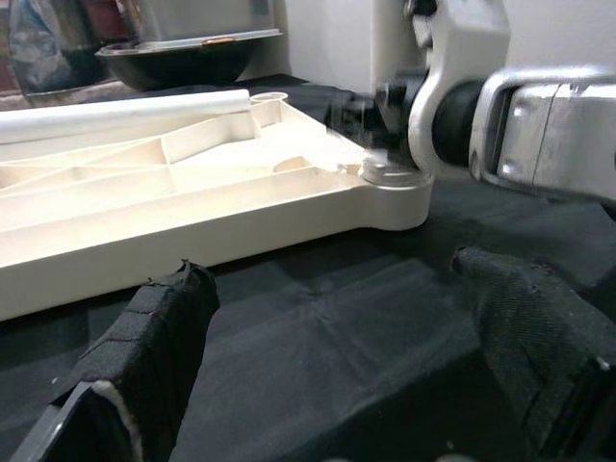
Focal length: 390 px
Q1. Need to know the nearer one: point (191, 166) or point (529, 77). Answer in JSON.
A1. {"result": "point (529, 77)"}

Q2. What's the distance to point (340, 232) from the camera position? [cm] Answer in JSON.
A2. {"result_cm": 28.4}

Q3. How far back from the lens is point (38, 306)? [cm] Answer in JSON.
A3. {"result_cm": 22.2}

Q4. Say the depth of point (299, 405). [cm] Answer in JSON.
A4. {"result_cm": 16.5}

Q5. I'm wondering how far point (38, 306) is from point (340, 232). [cm] Answer in JSON.
A5. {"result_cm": 19.1}

Q6. Which is closest to the camera between point (320, 267) and point (432, 418)? Answer in JSON.
A6. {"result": "point (432, 418)"}

Q7. Give an estimate of the distance between point (529, 77) and point (299, 405). [cm] Answer in JSON.
A7. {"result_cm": 16.3}

Q8. Can you estimate how far point (432, 418) is from point (320, 267)? [cm] Answer in JSON.
A8. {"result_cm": 11.2}

